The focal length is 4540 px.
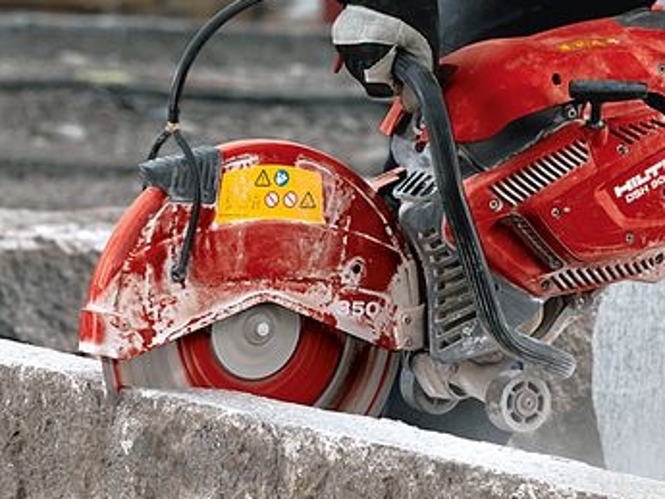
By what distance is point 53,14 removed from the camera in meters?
27.4

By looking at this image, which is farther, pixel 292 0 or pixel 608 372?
pixel 292 0

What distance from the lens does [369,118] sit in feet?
61.6

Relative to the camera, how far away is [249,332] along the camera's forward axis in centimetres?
654

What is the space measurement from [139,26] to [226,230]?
1827 centimetres

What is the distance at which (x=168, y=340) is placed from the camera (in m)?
6.29

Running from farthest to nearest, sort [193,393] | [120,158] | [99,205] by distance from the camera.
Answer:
[120,158], [99,205], [193,393]

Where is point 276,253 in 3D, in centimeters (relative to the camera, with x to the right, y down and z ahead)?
(-8, 1, 648)

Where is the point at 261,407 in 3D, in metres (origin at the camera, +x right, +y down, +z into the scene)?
(-0.09, 0.21, 5.96)

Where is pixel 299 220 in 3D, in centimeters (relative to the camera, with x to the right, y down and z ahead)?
(-5, -4, 651)

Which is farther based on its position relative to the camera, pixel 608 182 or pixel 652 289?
pixel 652 289

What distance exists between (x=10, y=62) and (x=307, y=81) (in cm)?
149

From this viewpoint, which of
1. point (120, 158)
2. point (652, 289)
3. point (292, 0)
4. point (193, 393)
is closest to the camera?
point (193, 393)

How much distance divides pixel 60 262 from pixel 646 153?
3.07m

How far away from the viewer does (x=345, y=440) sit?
18.4ft

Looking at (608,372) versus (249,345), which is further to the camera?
(608,372)

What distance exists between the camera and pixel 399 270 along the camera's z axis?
671 cm

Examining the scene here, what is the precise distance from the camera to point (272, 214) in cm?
647

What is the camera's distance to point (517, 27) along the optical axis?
734cm

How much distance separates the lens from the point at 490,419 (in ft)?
22.7

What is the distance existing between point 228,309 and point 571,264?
608 millimetres

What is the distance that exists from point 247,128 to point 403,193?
11067 mm

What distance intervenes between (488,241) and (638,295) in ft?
4.64
